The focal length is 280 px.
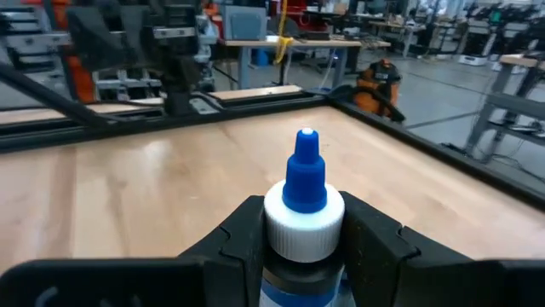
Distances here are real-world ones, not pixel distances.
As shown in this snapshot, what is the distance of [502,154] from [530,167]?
0.718 ft

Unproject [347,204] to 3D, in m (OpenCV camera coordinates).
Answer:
(0.025, 0.017, 0.094)

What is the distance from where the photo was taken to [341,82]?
316.8cm

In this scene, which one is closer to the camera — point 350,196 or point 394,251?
point 394,251

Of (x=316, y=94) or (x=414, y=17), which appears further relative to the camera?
(x=414, y=17)

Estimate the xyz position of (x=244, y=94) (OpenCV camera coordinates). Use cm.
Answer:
(-7.6, -15.7, 71.8)

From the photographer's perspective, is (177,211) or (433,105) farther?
(433,105)

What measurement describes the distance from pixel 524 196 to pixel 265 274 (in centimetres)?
46.8

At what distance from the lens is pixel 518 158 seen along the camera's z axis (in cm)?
234.9

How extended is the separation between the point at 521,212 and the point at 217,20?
212.6 cm

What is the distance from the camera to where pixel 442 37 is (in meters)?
5.192

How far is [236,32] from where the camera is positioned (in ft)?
6.840

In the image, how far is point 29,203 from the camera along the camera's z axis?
0.320 m

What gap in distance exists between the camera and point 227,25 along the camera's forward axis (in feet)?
6.691

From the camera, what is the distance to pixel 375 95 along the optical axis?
2.728m

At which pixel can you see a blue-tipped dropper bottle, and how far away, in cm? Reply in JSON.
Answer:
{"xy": [303, 200], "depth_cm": 9.0}

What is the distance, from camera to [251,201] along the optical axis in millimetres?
95

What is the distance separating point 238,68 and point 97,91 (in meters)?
1.168
